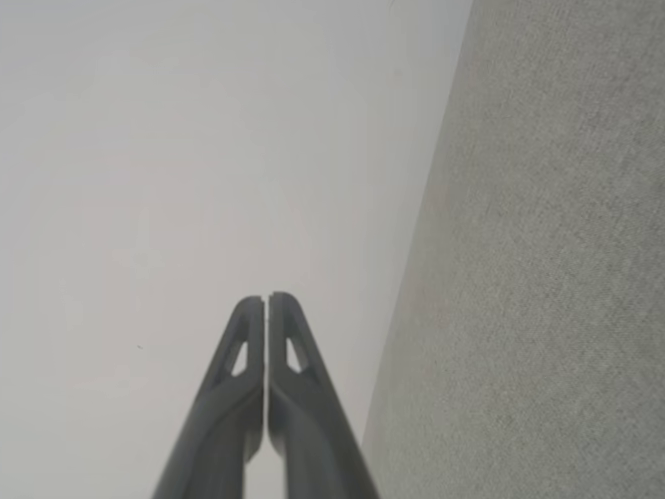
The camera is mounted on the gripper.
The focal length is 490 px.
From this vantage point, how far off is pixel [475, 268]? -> 0.32 m.
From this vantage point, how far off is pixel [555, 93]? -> 0.24 m.
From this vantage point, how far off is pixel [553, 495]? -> 0.24 m.
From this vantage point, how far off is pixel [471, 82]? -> 0.34 m.
